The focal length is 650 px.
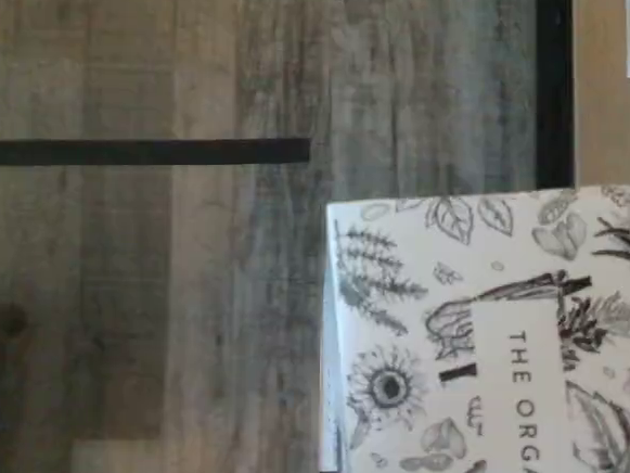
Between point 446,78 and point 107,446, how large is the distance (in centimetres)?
36.4

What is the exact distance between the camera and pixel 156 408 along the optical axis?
1.535 ft

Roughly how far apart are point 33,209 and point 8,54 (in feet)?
0.391

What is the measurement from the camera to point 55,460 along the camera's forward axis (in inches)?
18.24

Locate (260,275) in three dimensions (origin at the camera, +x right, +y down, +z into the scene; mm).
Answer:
(-40, 28, 479)

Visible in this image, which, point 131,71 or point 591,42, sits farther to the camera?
point 131,71

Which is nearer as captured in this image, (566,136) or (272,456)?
(566,136)

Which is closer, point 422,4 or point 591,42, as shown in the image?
point 591,42

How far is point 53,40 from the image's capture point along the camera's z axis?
0.498 meters

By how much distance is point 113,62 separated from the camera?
1.626 feet

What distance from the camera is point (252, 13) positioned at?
499 mm

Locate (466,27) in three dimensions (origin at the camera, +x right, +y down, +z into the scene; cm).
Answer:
(11.5, -15.8, 49.9)

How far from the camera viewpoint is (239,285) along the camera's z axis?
1.568ft

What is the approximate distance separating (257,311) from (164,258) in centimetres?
7.9

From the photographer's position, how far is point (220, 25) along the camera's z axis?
0.499 meters

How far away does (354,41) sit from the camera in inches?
19.56

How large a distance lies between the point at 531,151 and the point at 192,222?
258mm

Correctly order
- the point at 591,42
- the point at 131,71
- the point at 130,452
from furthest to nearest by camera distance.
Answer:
the point at 131,71 > the point at 130,452 > the point at 591,42

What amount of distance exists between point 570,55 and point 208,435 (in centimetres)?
35.6

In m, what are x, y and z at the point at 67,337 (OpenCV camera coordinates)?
(-0.178, 0.073, 0.474)

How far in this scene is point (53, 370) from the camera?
471mm

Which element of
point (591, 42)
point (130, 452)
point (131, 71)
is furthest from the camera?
point (131, 71)

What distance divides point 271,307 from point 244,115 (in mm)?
145
